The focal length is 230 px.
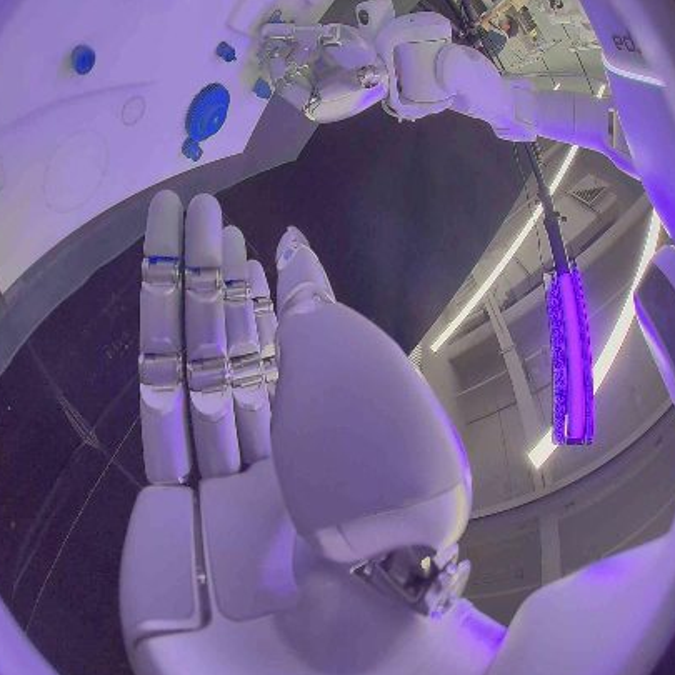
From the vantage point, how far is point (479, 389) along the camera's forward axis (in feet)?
9.003

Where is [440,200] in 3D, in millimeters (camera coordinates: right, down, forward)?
(598, -605, 1114)

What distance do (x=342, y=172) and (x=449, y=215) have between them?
648mm

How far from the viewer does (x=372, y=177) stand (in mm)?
1046

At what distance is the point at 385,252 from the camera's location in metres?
1.234

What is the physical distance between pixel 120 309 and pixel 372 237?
118.9 centimetres

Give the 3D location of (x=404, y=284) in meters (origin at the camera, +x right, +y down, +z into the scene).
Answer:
(0.406, -0.254, 1.322)

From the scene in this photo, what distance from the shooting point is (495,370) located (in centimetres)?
261.8

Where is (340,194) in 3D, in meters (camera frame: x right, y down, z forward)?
(0.026, -0.595, 1.078)

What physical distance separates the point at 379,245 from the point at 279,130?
0.875m

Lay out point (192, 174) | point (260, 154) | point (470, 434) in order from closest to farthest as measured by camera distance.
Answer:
point (192, 174), point (260, 154), point (470, 434)

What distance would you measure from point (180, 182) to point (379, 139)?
1.039 metres

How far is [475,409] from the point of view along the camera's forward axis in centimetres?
271.9

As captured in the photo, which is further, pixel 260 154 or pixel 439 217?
pixel 439 217

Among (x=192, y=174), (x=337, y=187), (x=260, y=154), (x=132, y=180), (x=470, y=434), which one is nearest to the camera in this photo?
(x=132, y=180)

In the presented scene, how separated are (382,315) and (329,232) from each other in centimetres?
53.5

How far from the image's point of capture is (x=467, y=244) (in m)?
1.234

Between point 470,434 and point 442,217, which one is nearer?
point 442,217

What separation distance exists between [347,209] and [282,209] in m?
0.342

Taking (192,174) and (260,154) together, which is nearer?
(192,174)

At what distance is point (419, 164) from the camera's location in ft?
3.351

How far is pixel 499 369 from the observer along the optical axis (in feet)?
8.469

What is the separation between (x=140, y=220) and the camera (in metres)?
0.210
